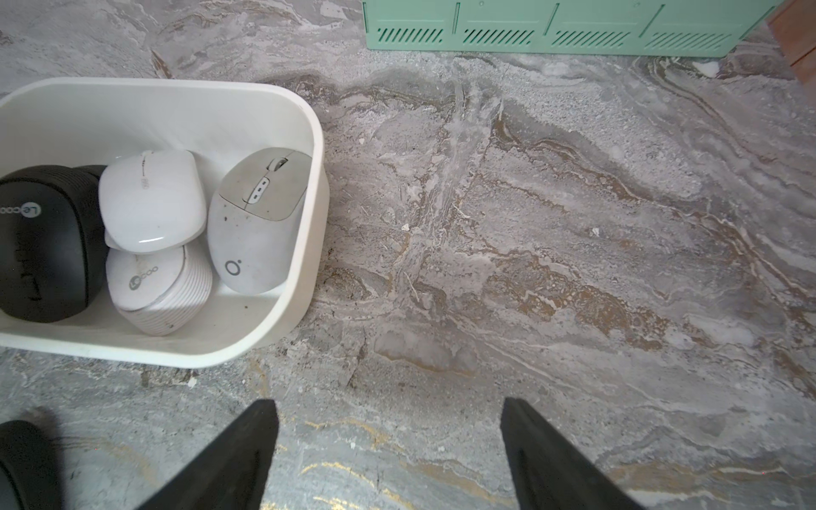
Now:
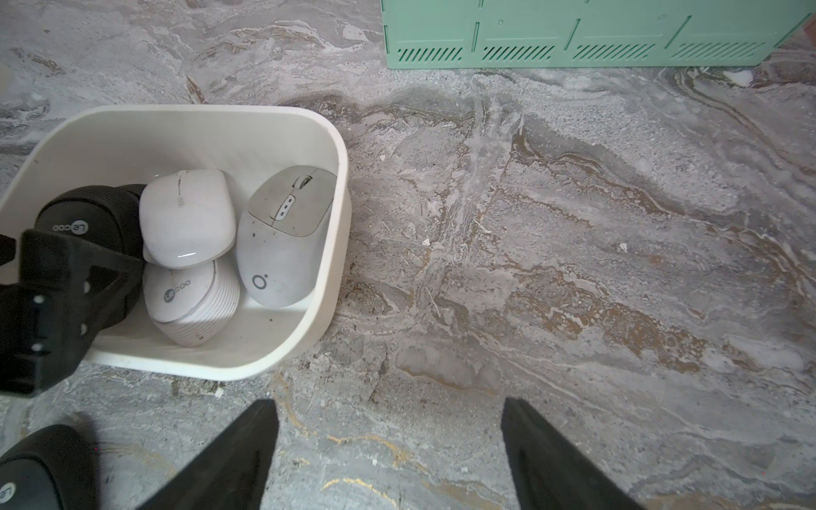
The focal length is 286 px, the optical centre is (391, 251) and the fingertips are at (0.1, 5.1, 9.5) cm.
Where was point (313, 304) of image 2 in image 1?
[287, 289]
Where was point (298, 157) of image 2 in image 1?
[273, 138]
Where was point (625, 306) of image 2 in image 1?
[596, 288]
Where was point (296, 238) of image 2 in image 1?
[270, 222]
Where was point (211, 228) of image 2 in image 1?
[179, 212]
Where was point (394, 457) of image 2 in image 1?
[372, 440]
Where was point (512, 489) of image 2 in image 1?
[494, 474]
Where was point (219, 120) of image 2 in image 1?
[187, 97]
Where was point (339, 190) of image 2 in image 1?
[314, 172]
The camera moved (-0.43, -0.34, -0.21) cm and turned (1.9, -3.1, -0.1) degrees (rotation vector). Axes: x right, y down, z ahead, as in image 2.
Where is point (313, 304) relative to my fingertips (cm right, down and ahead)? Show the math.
Match in image 1: (287, 289)
Lens distortion: small
With the camera's turn undone = (287, 289) rotated by (-1.9, 3.1, 0.1) degrees = (304, 298)
Disparity in x = 304 − 313 = -9 px, too small to triangulate
Estimated depth ≈ 15.1 cm
Right of the camera ≈ -4.1 cm
Down from the camera ≈ 2.6 cm
From the fingertips = (right, down, depth) − fingertips = (-4.1, 2.6, 15.1) − (0.1, 5.1, 9.5) = (-4.2, -2.5, 5.6) cm
Between the fingers? no
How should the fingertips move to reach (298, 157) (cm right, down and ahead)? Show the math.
Match in image 1: (273, 138)
Lens distortion: small
With the camera's turn undone = (273, 138) rotated by (-1.9, 3.1, 0.1) degrees = (292, 151)
Disparity in x = 292 − 298 = -6 px, too small to triangulate
Estimated depth ≈ 23.5 cm
Right of the camera ≈ -7.6 cm
Down from the camera ≈ -7.2 cm
From the fingertips = (right, down, depth) − fingertips = (-7.6, -7.2, 23.5) − (0.1, 5.1, 9.5) = (-7.7, -12.3, 14.0) cm
Between the fingers? no
